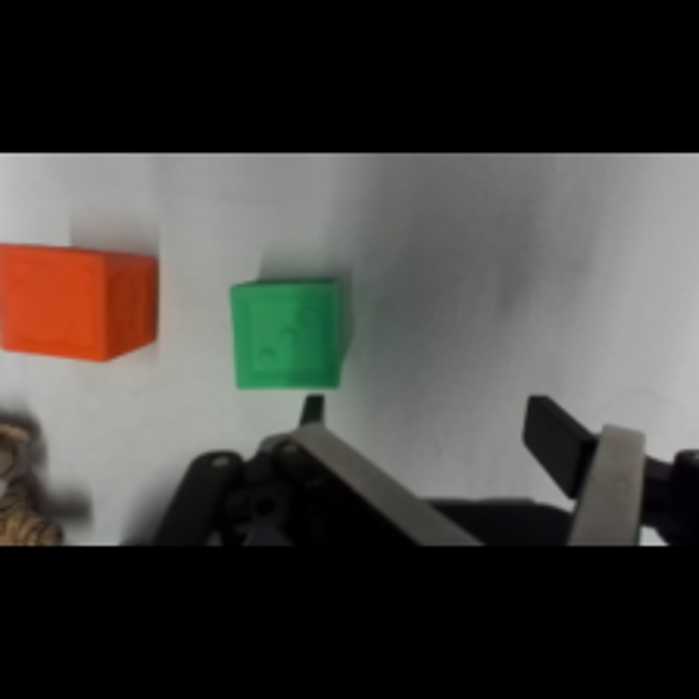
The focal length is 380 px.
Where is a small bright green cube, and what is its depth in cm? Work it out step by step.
Pixel: (288, 335)
Opposite edges: (235, 335), (341, 335)
Span in pixels = 341 - 235 = 106 px
Actual span ≈ 5.2 cm
Distance from the camera = focal length × actual span / span in pixels = 380 × 5.2 / 106 = 18.6 cm
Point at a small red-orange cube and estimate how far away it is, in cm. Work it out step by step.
Pixel: (54, 301)
Opposite edges: (74, 356), (80, 250)
Span in pixels = √((80 - 74)² + (356 - 250)²) = 106 px
Actual span ≈ 5.3 cm
Distance from the camera = focal length × actual span / span in pixels = 380 × 5.3 / 106 = 19.0 cm
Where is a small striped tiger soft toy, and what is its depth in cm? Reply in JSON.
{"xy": [20, 525], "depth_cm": 23.0}
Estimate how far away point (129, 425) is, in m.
0.247
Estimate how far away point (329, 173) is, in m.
0.217
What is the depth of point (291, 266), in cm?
22.7
